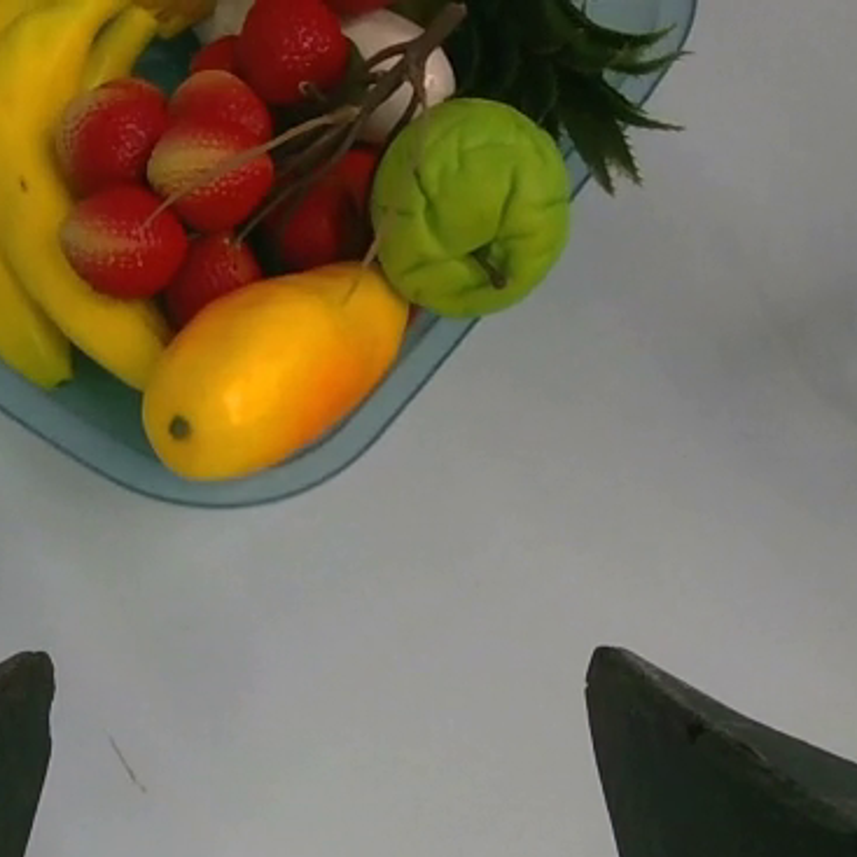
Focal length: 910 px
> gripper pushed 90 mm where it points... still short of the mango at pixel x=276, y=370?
yes
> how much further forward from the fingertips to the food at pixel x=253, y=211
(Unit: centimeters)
Something like 23.4 cm.
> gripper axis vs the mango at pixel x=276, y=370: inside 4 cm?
no
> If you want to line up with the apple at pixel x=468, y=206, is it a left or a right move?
Going by the photo, right.
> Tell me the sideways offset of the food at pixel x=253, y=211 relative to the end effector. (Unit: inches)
0.9 in to the left to line up with the food at pixel x=253, y=211.
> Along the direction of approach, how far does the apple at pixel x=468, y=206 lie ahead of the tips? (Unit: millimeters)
199 mm forward.
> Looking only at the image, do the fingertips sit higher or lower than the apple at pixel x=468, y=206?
In the image, the fingertips appear lower than the apple at pixel x=468, y=206.
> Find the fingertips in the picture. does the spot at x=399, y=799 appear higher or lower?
In the picture, the spot at x=399, y=799 appears lower than the fingertips.
